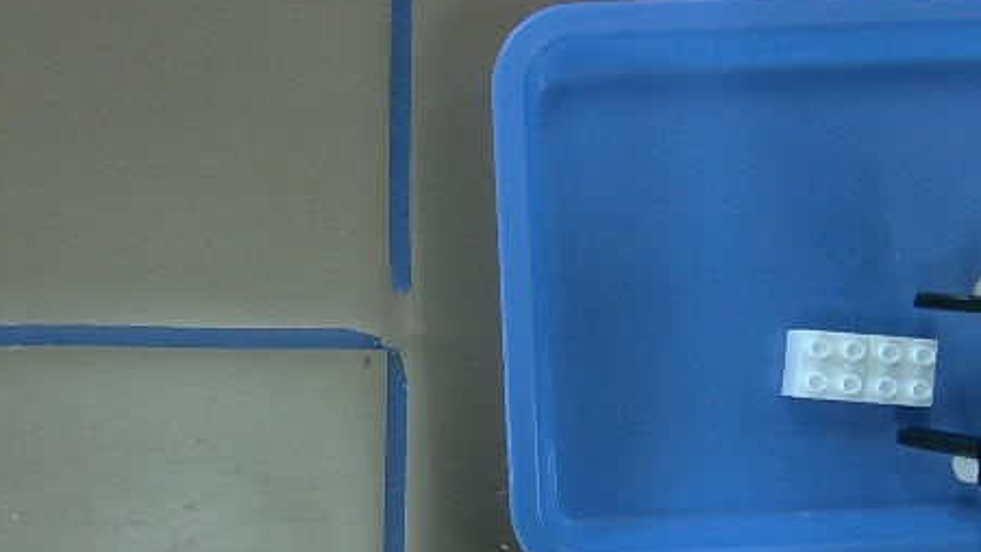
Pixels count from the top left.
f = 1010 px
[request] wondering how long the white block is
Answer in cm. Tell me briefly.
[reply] A ruler laid along the white block would read about 6.9 cm.
